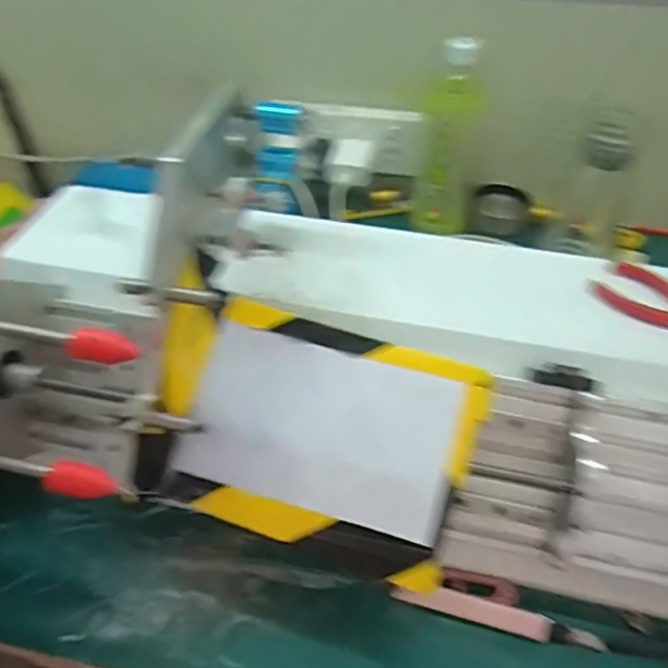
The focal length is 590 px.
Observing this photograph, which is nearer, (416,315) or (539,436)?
(539,436)

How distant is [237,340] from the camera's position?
0.413m

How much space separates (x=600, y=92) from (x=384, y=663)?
616 mm

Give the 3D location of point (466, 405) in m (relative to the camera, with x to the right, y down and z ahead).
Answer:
(0.087, 0.047, 0.385)

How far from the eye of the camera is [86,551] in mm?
452

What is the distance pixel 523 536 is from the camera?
40.3 centimetres

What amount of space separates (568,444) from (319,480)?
0.166 meters

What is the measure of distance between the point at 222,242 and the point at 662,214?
53.9 cm

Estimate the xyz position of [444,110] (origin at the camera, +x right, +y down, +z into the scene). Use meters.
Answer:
(0.114, -0.230, 0.606)

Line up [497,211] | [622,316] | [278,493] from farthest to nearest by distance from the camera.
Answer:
[497,211], [622,316], [278,493]

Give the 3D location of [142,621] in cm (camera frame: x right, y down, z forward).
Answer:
(-13.5, 20.2, 41.5)

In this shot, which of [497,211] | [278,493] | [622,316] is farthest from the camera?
[497,211]

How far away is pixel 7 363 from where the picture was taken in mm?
431

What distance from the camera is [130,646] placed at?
404 millimetres

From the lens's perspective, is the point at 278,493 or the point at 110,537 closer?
the point at 278,493

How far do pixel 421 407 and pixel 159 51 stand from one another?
0.805 metres

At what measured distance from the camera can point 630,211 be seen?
68.9cm

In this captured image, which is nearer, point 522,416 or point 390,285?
point 522,416

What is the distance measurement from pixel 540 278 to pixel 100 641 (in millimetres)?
414

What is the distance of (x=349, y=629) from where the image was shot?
419 mm

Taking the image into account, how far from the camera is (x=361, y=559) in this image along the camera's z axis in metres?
0.441

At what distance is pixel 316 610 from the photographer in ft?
1.399

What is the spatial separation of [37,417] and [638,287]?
1.583 ft
